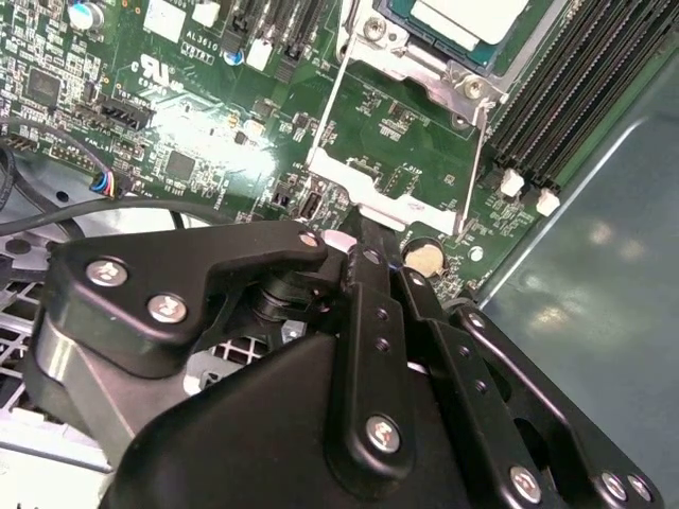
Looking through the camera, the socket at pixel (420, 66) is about 16.6 centimeters away.
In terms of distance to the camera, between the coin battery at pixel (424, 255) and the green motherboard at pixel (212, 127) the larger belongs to the coin battery.
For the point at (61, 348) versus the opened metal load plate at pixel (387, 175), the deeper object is the opened metal load plate at pixel (387, 175).
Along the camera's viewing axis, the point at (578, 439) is 8.8 centimeters out.
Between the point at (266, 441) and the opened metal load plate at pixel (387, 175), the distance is 15.0 centimeters.
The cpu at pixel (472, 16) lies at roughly 15.5 centimeters from the camera.
